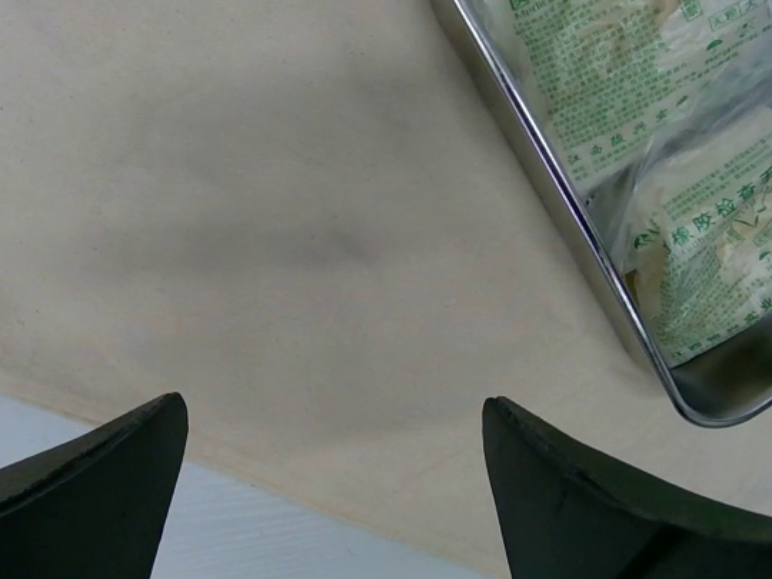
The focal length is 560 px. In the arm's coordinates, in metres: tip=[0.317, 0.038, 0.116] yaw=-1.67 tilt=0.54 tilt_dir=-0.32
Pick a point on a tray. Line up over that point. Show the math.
Tray: at (739, 378)
Going straight down, the gripper lands at: (316, 303)
Error right in the image ≈ 0.190 m
Error up in the image ≈ -0.035 m
Image right, in the arm's axes = (cos(yaw), sin(yaw)) = (cos(-1.67), sin(-1.67)) = (-0.099, -0.995)
Image up, in the arm's axes = (-sin(yaw), cos(yaw)) = (0.995, -0.099)
Move = error right × image right + error up × image up = 0.190 × (-0.099, -0.995) + (-0.035) × (0.995, -0.099) = (-0.054, -0.186) m
Target = tip + move = (0.317, 0.038) + (-0.054, -0.186) = (0.263, -0.148) m
Length of the move = √((-0.054)² + (-0.186)²) = 0.194 m
Lined up before the move (within 0.02 m)? 0.194 ≥ 0.02, so no
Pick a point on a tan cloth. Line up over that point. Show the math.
Tan cloth: at (258, 206)
Going straight down, the gripper lands at: (316, 303)
Error right in the image ≈ -0.022 m
Error up in the image ≈ 0.041 m
Image right, in the arm's axes = (cos(yaw), sin(yaw)) = (cos(-1.67), sin(-1.67)) = (-0.099, -0.995)
Image up, in the arm's axes = (-sin(yaw), cos(yaw)) = (0.995, -0.099)
Move = error right × image right + error up × image up = -0.022 × (-0.099, -0.995) + 0.041 × (0.995, -0.099) = (0.043, 0.018) m
Target = tip + move = (0.317, 0.038) + (0.043, 0.018) = (0.360, 0.056) m
Length of the move = √(0.043² + 0.018²) = 0.047 m
Lined up before the move (within 0.02 m)? 0.047 ≥ 0.02, so no
